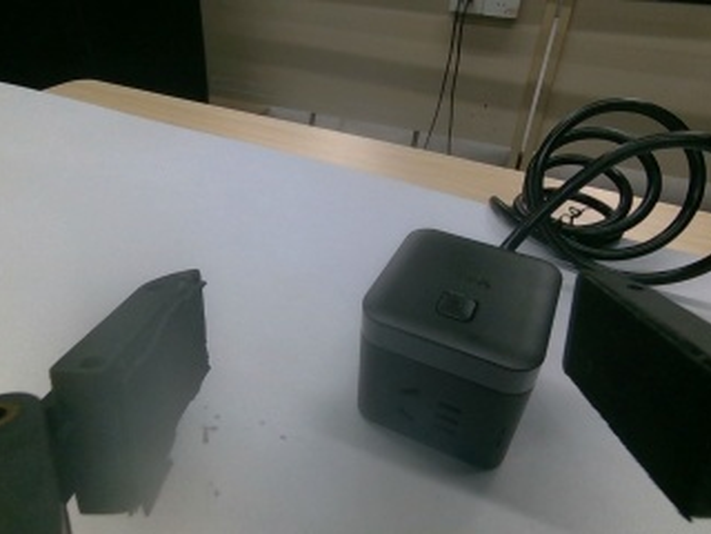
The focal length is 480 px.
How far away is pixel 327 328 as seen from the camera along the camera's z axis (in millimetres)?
231

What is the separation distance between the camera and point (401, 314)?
15.8 centimetres

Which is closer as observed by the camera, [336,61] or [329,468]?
[329,468]

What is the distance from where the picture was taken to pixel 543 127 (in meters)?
1.373

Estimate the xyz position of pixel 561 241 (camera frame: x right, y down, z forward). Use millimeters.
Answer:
(115, -14, 273)

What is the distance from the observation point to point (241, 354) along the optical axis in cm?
21.6

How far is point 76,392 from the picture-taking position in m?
0.063

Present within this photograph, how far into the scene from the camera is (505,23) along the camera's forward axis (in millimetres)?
1252

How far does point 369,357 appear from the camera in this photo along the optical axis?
16.9 cm

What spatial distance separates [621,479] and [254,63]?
163.2 centimetres

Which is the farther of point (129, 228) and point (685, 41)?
point (685, 41)

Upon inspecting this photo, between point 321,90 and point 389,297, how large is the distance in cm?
149.3

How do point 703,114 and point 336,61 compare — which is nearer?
point 703,114

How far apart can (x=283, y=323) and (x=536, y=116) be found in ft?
4.352

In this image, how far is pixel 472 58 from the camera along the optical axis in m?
1.326

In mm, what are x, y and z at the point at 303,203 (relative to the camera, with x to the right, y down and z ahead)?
(-35, -42, 322)

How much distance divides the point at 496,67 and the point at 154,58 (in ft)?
2.876

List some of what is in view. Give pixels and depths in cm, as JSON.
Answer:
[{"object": "black cube power strip", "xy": [461, 339], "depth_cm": 15.0}]
